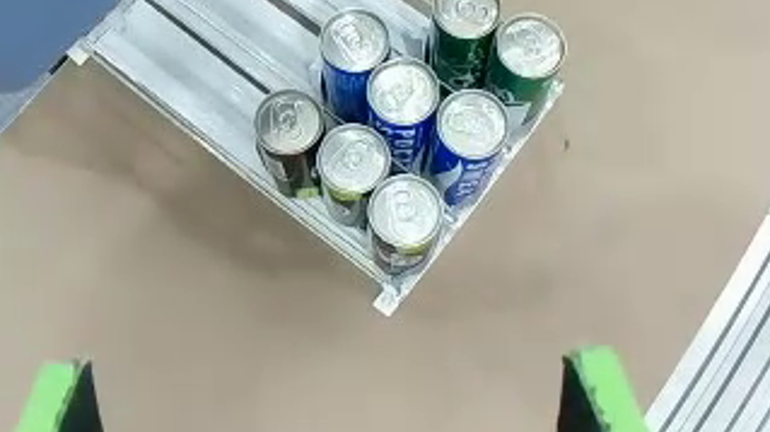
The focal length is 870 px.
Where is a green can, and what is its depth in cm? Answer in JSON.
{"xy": [464, 10], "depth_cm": 63.0}
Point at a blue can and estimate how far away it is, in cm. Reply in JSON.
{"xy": [469, 124], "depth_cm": 59.7}
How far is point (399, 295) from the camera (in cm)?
68.4
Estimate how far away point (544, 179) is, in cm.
72.6
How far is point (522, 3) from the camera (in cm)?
78.6
